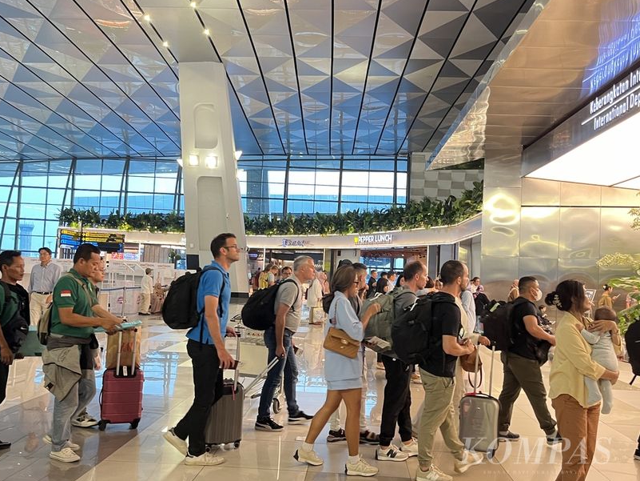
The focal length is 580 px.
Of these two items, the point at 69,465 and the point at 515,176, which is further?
the point at 515,176

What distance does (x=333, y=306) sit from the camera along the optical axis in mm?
4010

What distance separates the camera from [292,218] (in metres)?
28.6

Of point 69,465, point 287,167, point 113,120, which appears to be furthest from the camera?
point 287,167

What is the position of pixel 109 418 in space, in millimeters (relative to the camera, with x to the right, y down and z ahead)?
(-1733, 1465, 4835)

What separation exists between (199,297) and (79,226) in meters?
27.6

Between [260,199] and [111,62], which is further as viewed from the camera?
[260,199]

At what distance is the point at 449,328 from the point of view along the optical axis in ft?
12.0

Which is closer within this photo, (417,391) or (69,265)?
(417,391)

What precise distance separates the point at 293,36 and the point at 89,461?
11.3 m

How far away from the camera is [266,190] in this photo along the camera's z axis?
102ft

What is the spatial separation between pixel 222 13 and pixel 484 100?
6102 millimetres

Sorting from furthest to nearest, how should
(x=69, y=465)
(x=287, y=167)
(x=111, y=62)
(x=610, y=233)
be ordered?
1. (x=287, y=167)
2. (x=111, y=62)
3. (x=610, y=233)
4. (x=69, y=465)

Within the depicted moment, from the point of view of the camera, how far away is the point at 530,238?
13005 millimetres

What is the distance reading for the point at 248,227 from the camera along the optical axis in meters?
28.9

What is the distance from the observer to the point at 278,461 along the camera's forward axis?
421 cm

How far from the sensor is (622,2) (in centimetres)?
605

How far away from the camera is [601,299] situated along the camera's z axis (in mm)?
11348

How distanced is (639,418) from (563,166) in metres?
6.54

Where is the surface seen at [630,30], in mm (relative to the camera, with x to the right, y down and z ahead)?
(3624, -2446, 6749)

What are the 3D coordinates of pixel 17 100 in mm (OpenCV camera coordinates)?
(-10314, -4776, 20199)

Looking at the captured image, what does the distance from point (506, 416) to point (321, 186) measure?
2564cm

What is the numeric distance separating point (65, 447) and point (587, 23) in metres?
6.65
